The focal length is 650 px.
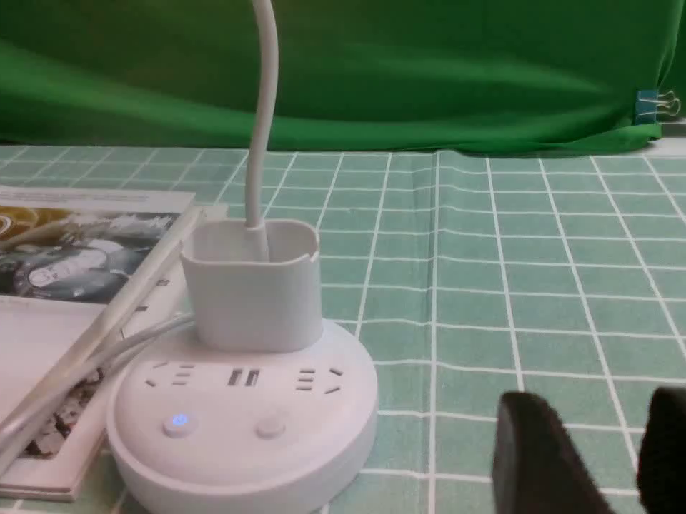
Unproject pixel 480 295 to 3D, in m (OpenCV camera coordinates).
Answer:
(0.091, 0.026, 0.427)

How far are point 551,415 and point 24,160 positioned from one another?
0.64m

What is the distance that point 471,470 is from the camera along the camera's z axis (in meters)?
0.31

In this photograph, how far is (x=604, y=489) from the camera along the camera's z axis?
0.971 ft

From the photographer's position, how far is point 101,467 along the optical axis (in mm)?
318

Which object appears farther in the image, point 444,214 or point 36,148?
point 36,148

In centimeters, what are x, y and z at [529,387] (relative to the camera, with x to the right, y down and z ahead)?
(10.3, 7.2, 35.5)

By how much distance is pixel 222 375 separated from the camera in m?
0.33

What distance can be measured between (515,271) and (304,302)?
0.596ft

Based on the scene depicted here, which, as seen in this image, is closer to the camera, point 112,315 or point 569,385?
point 569,385

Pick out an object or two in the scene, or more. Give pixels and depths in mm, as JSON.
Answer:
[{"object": "binder clip", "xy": [655, 106], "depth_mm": 571}]

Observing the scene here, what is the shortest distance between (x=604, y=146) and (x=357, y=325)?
1.070ft

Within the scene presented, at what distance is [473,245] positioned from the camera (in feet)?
1.57

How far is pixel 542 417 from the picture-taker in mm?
98

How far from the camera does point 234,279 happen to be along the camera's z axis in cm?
32.3

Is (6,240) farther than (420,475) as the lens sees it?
Yes

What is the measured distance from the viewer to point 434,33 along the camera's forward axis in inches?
22.72

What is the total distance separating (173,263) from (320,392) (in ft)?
0.62
